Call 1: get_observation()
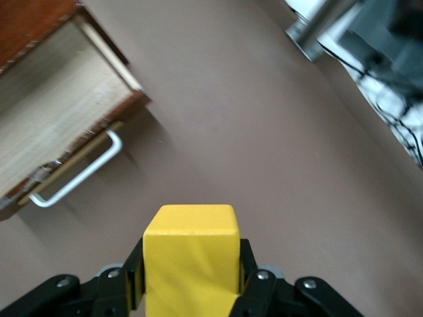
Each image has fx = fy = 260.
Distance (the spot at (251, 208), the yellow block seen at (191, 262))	17.4 inches.
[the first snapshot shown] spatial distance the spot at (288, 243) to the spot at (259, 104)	12.3 inches.
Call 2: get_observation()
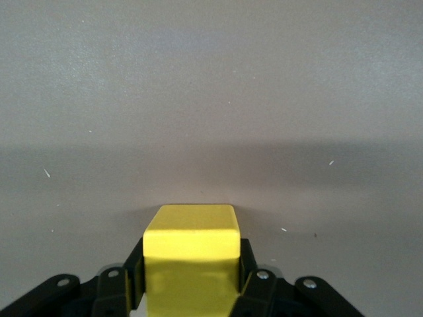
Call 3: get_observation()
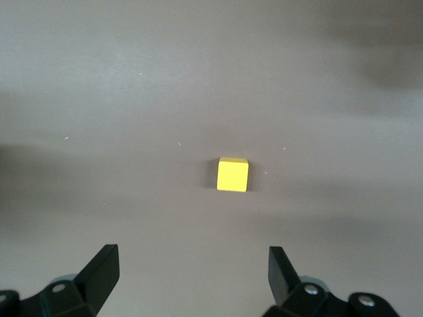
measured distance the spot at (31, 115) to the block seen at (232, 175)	15.8 inches.
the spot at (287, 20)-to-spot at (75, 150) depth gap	2.6 inches.
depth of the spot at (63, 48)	18.1 inches.
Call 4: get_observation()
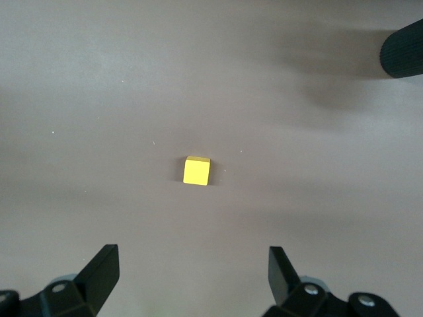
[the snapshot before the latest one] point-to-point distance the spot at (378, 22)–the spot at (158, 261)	23.0 inches.
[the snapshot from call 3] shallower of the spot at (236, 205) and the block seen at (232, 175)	The block seen at (232, 175).
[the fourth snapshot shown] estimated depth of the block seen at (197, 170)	20.2 inches.
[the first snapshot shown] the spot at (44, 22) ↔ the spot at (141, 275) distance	14.9 inches.
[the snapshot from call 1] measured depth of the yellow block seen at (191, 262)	5.1 inches.
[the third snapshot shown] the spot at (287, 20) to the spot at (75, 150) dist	17.7 inches.
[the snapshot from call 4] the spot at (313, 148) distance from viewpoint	22.1 inches.
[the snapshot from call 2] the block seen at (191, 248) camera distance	5.3 inches.
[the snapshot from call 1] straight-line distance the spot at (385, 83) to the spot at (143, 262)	23.2 inches.
